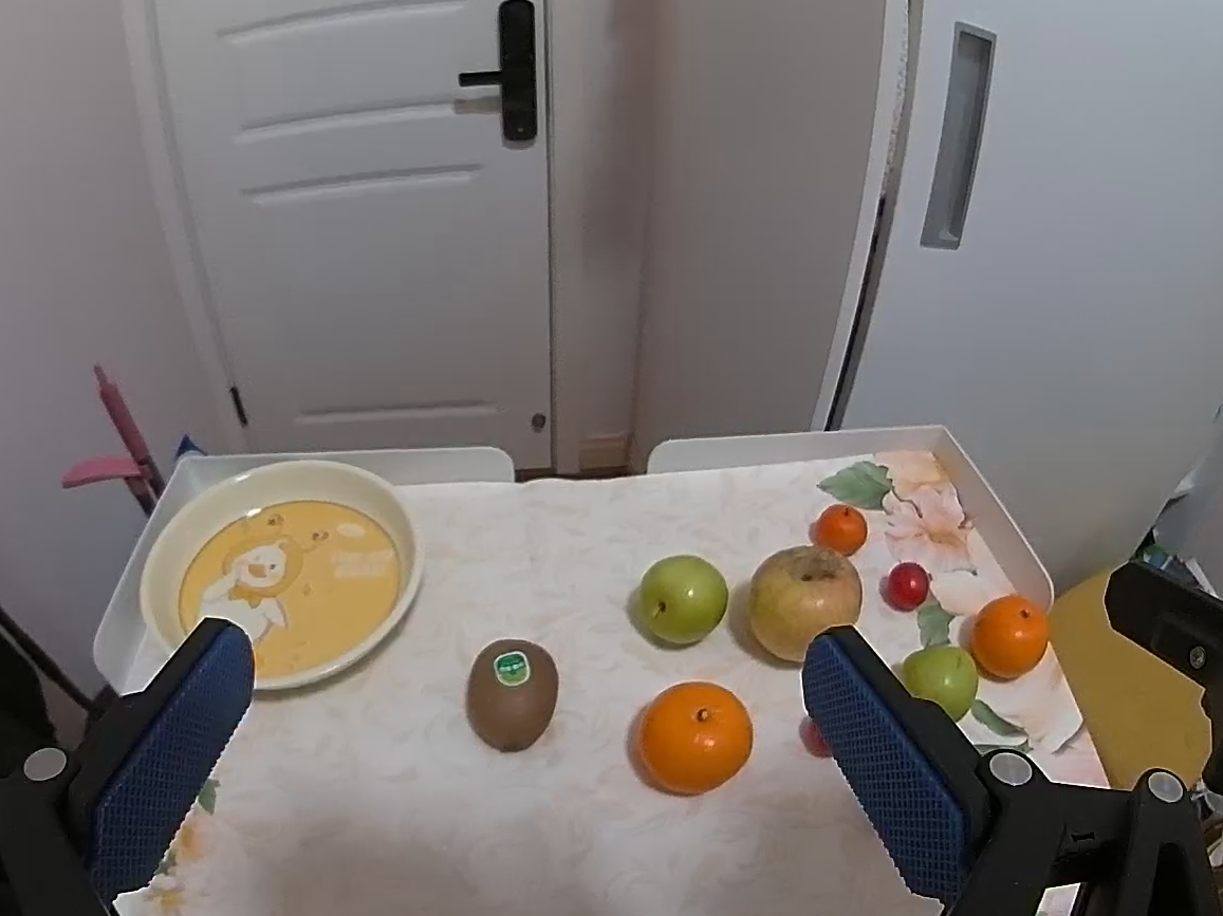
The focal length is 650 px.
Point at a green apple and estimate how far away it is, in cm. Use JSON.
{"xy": [682, 600], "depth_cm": 36.1}
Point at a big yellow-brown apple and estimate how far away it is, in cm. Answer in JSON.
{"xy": [807, 603], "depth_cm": 33.4}
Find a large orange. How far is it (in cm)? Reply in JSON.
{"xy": [696, 737], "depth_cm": 28.9}
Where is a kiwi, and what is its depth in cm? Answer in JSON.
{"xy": [513, 695], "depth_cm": 32.4}
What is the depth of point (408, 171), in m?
1.155
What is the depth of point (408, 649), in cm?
38.5
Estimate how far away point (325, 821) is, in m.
0.293
